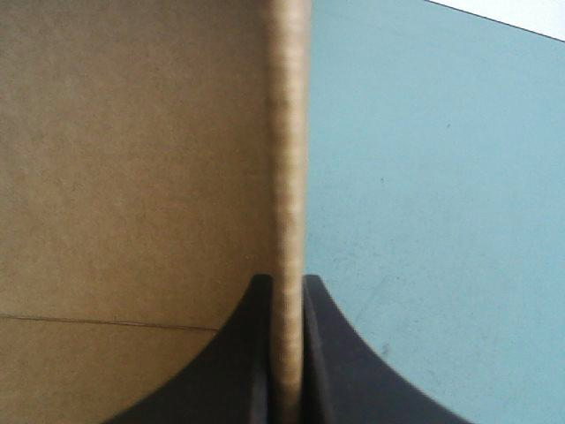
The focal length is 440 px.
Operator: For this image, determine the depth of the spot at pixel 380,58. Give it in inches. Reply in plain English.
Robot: The z-distance from the camera to the spot at pixel 380,58 is 17.5 inches.
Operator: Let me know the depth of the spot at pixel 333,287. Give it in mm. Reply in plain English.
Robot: In camera coordinates, the spot at pixel 333,287 has a depth of 367 millimeters.
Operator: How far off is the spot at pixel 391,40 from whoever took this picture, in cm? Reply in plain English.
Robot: The spot at pixel 391,40 has a depth from the camera of 45.4 centimeters.
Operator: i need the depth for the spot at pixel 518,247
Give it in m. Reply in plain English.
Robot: The spot at pixel 518,247 sits 0.386 meters from the camera.
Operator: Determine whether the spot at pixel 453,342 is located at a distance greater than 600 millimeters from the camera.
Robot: nope
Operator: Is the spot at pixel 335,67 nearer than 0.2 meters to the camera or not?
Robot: nope
